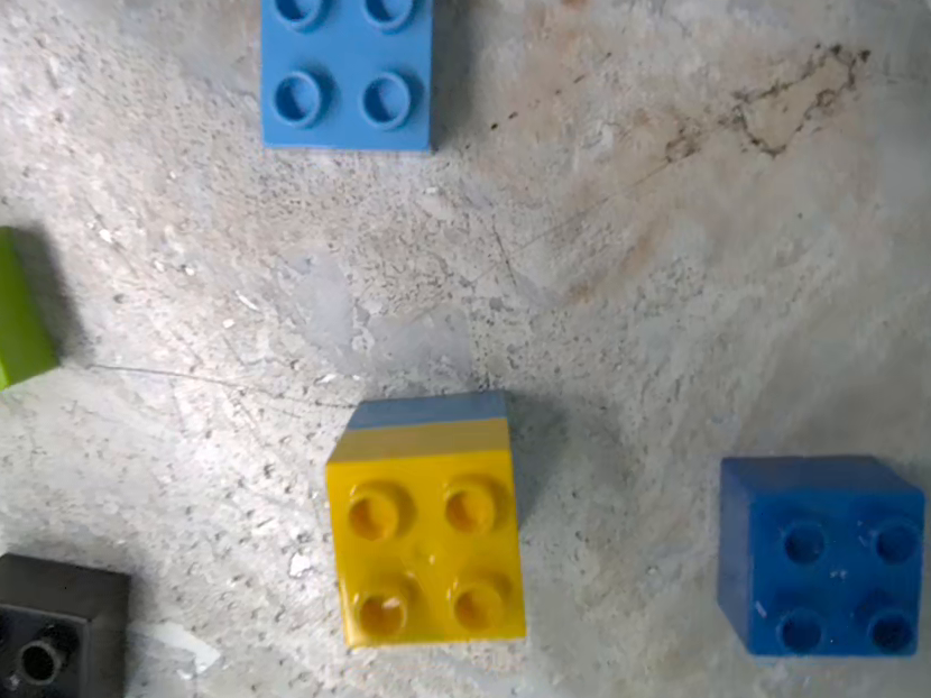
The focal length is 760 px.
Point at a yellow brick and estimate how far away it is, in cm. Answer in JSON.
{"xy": [422, 483], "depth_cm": 13.2}
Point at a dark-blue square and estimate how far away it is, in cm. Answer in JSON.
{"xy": [819, 520], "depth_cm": 14.2}
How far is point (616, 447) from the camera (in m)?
0.162
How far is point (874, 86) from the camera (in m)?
0.146
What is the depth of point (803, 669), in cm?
16.9
